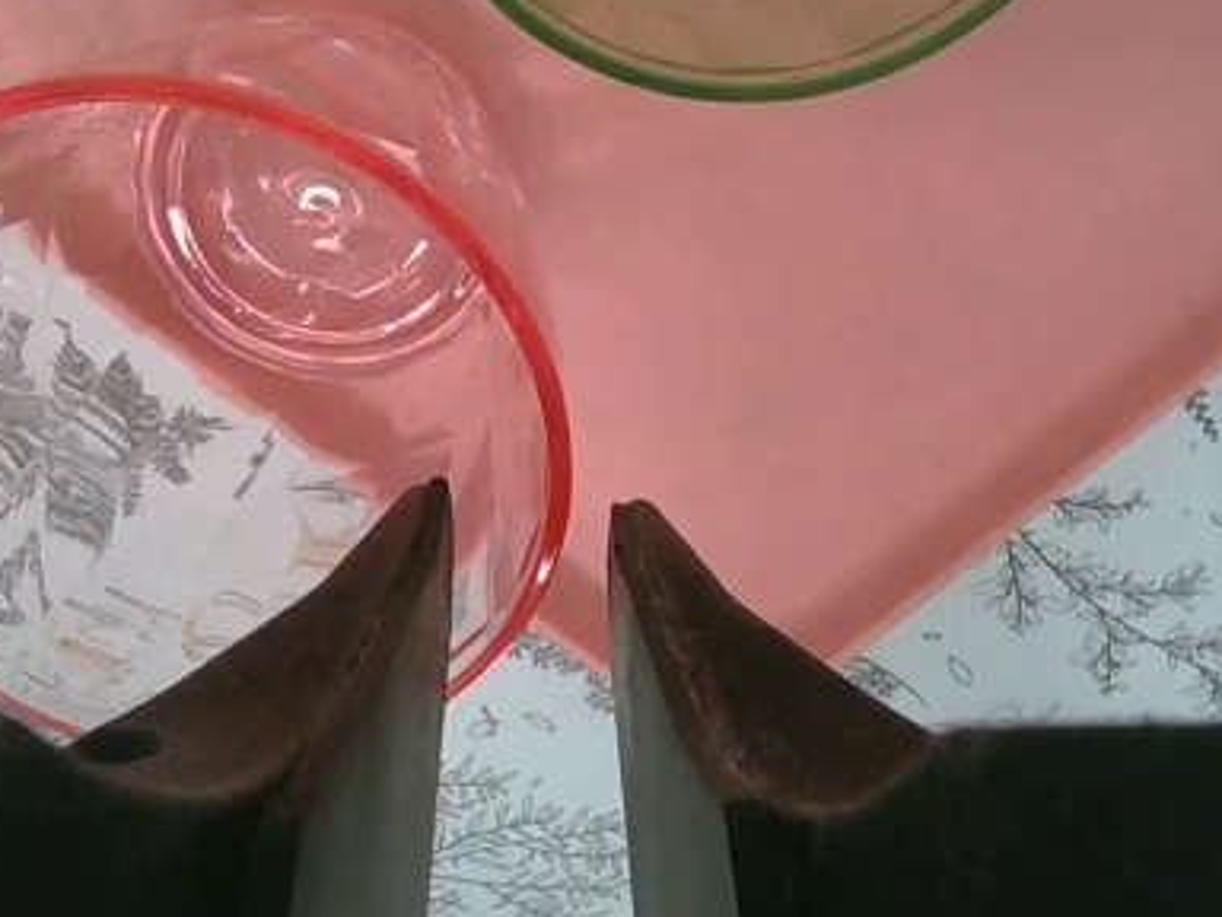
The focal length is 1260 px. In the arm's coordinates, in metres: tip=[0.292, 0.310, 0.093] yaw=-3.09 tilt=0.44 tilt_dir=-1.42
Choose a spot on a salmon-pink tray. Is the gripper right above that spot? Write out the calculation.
Salmon-pink tray: at (949, 173)
Where the gripper would land: (558, 286)
Offset right in the image ≈ 0.065 m
Offset up in the image ≈ 0.022 m
Image right, in the arm's axes = (cos(yaw), sin(yaw)) = (cos(-3.09), sin(-3.09)) = (-0.999, -0.052)
Image up, in the arm's axes = (-sin(yaw), cos(yaw)) = (0.052, -0.999)
Move = offset right × image right + offset up × image up = 0.065 × (-0.999, -0.052) + 0.022 × (0.052, -0.999) = (-0.064, -0.025) m
Target = tip + move = (0.292, 0.310) + (-0.064, -0.025) = (0.228, 0.285) m
Distance to move = √((-0.064)² + (-0.025)²) = 0.069 m
Lined up (within 0.02 m)? 0.069 ≥ 0.02, so no
